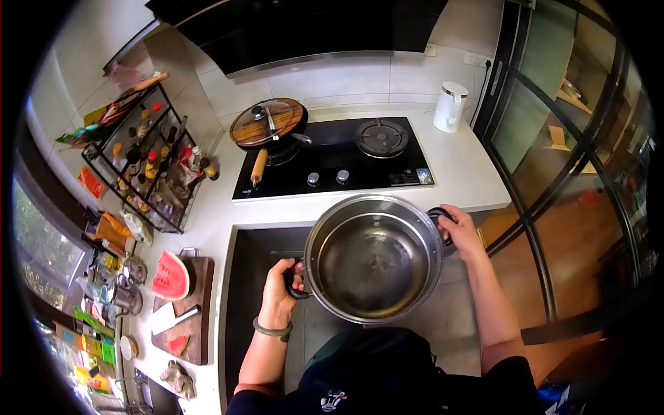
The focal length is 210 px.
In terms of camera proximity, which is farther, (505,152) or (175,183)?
(505,152)

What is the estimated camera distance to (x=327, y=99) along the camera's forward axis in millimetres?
1019

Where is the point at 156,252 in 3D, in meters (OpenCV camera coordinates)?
(-0.779, 0.225, 0.640)

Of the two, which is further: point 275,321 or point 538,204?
point 538,204

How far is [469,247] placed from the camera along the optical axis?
12.54 inches

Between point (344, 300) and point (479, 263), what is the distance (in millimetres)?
305

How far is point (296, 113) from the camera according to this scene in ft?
2.522

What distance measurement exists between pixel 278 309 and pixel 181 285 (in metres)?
0.447

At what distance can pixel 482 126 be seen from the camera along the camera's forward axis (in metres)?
1.022

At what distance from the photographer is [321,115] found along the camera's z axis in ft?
3.510

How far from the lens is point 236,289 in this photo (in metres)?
0.956

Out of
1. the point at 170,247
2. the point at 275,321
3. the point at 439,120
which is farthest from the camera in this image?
the point at 439,120

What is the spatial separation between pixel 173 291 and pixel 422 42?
1.327 metres

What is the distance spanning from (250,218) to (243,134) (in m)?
0.323

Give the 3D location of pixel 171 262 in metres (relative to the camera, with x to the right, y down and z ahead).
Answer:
(-0.557, 0.210, 0.526)

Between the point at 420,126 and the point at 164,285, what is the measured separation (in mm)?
1255

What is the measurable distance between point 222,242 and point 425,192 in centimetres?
76.3

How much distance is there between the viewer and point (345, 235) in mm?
517

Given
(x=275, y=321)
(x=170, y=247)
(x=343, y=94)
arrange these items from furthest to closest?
(x=343, y=94)
(x=170, y=247)
(x=275, y=321)

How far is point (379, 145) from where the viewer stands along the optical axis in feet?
2.729

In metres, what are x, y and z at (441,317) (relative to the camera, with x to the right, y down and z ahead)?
(0.655, 0.753, 1.094)

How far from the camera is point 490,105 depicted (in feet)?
2.909

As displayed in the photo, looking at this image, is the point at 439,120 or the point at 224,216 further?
the point at 439,120
